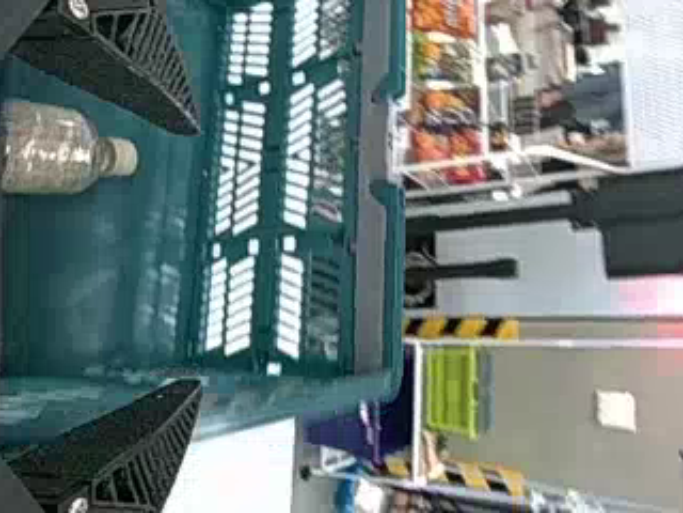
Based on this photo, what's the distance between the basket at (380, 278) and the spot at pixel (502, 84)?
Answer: about 4 ft
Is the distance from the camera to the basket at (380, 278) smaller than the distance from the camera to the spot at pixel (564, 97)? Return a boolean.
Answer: true
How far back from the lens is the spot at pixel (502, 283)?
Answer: about 7 ft
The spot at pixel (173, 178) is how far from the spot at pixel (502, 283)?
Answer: about 6 ft
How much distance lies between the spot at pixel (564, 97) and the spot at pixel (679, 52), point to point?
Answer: about 8 ft
